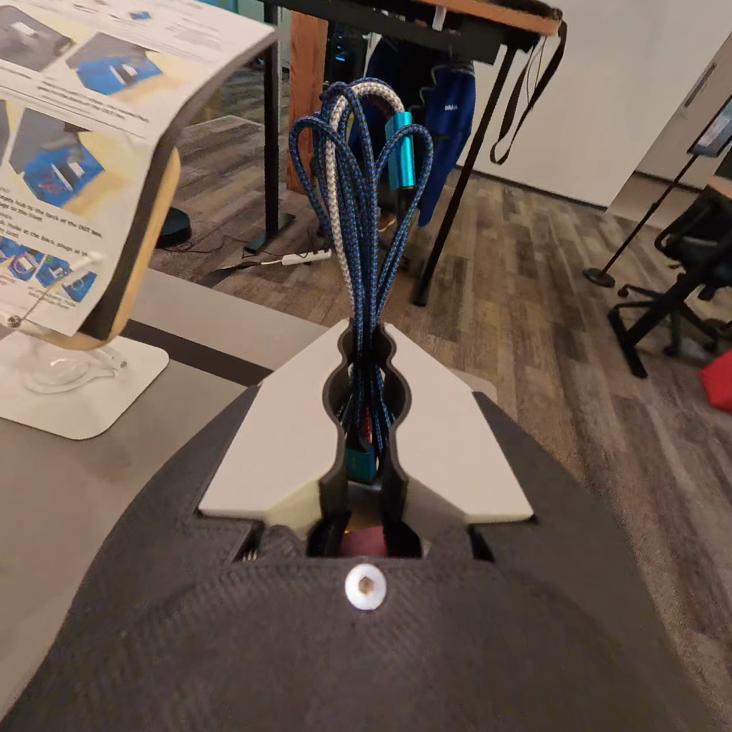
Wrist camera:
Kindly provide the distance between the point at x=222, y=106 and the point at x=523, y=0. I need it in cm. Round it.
About 389 cm apart.
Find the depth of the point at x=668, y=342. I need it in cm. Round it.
Maybe 218 cm.
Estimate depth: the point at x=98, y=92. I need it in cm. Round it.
Roughly 32 cm.
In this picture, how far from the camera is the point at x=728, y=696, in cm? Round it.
96 cm or so.
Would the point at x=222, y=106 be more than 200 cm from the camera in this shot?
Yes
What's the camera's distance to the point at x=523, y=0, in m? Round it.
1.03 m or so.
